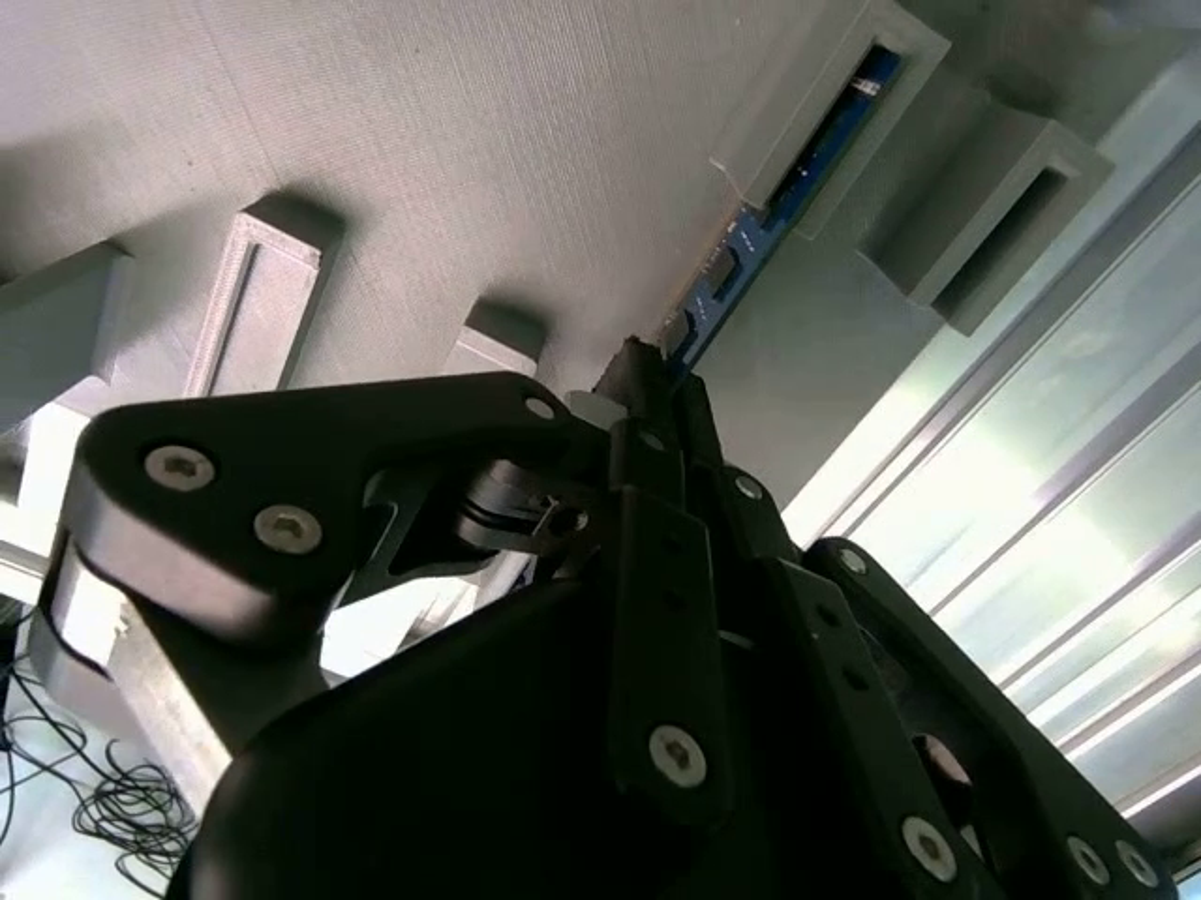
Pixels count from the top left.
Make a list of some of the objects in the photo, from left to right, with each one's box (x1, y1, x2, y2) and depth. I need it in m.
1. gray rectangular plastic block: [0, 244, 131, 433], 0.142 m
2. gray rectangular plastic block: [184, 197, 342, 398], 0.144 m
3. gray rectangular plastic block: [441, 298, 544, 377], 0.152 m
4. gray rectangular plastic block: [711, 0, 950, 238], 0.122 m
5. gray rectangular plastic block: [865, 103, 1111, 334], 0.124 m

